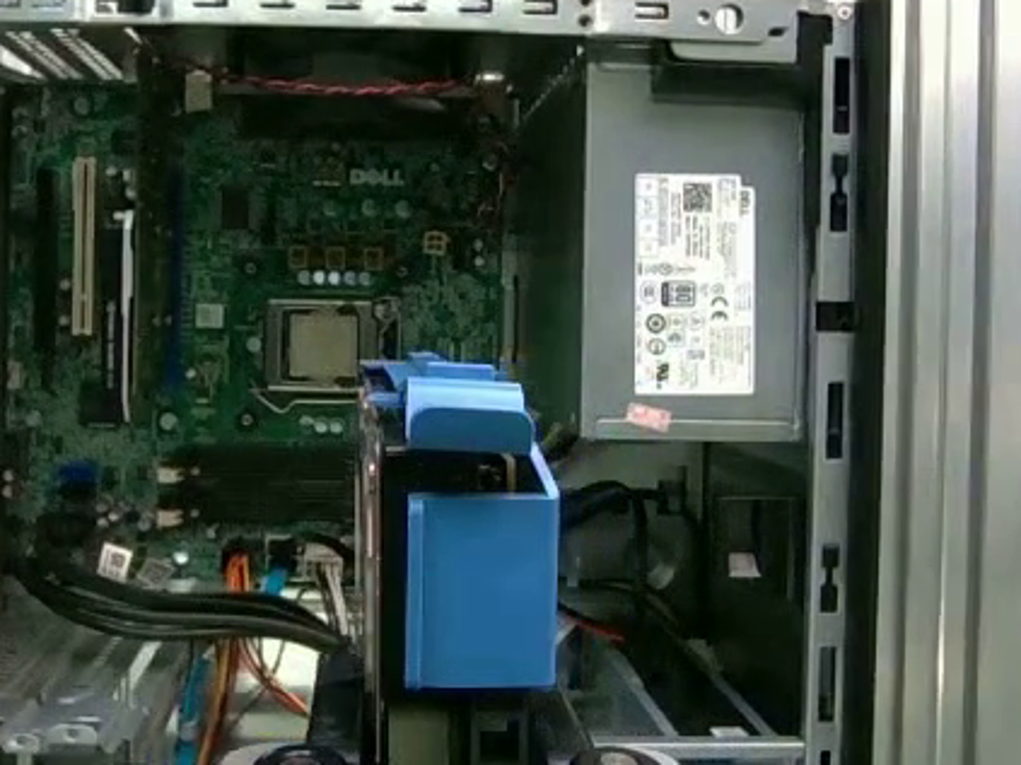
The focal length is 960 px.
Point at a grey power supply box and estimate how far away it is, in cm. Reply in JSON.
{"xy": [693, 273], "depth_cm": 33.6}
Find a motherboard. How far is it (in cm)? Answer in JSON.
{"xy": [264, 273], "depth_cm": 47.3}
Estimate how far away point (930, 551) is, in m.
0.501
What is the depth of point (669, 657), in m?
0.428
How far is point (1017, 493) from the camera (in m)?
0.502
